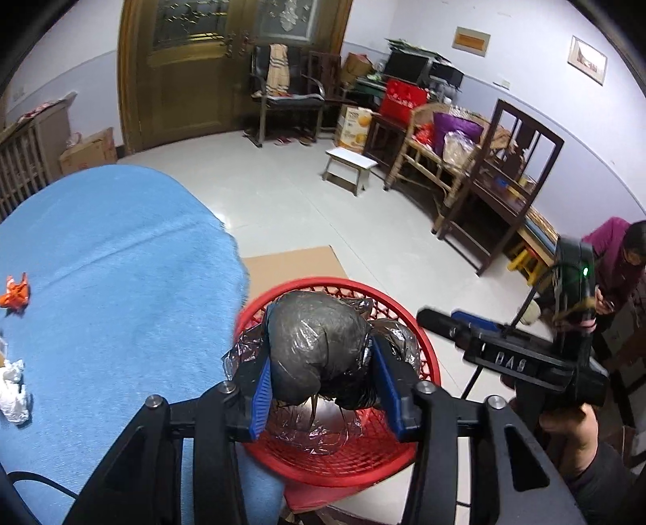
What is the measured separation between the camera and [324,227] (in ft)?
4.310

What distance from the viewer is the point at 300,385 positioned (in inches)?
3.62

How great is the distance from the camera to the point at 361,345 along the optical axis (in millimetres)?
106

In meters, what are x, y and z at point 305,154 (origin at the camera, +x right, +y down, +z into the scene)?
(-0.141, -1.042, 1.913)

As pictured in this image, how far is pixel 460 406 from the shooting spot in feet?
0.221

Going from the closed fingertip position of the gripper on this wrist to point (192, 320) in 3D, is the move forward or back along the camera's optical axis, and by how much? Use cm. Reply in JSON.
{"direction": "forward", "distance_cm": 6.6}

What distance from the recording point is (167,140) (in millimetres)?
1833

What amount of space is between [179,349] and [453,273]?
139.5cm

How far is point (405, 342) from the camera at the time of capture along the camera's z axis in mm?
121

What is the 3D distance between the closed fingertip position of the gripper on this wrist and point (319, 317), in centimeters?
2.9

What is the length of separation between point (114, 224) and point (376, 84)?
241.7 cm

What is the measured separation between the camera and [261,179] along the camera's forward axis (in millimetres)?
1537

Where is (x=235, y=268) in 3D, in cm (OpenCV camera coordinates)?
(-9.8, -1.0, 27.0)

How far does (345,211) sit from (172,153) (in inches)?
65.11

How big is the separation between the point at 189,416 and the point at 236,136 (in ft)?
8.445

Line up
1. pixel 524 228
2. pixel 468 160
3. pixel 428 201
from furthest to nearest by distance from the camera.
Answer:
pixel 428 201
pixel 524 228
pixel 468 160

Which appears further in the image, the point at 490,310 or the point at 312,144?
the point at 312,144

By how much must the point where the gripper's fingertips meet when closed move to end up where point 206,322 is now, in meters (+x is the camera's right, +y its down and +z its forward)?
(-0.102, 0.005, 0.070)

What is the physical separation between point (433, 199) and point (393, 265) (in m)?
0.914

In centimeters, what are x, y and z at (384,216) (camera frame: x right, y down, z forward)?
(39.5, -37.7, 148.0)

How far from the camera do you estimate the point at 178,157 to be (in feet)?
5.427

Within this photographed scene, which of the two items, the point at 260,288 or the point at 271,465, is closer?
the point at 271,465

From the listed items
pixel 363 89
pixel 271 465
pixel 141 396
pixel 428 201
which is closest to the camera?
pixel 141 396

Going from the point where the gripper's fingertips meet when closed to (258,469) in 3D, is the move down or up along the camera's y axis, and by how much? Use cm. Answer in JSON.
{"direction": "down", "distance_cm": 13.8}

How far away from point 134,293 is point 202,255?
3.47 inches

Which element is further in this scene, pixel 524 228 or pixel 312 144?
pixel 312 144

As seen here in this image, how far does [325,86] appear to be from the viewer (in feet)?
6.816
